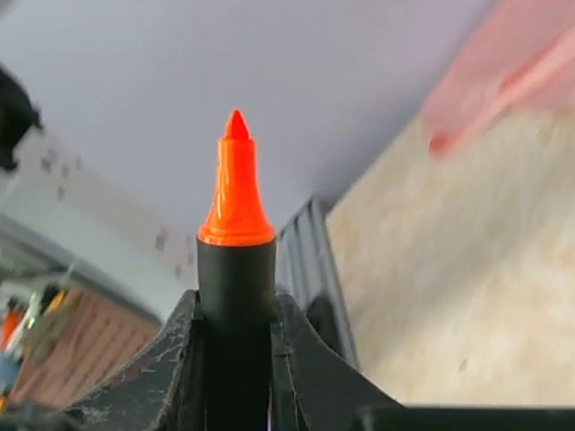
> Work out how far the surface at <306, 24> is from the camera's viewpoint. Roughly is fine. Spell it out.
Seventy-one centimetres.
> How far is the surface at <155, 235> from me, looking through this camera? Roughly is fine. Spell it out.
Forty-seven centimetres.
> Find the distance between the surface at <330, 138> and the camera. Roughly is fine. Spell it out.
Seventy-nine centimetres.
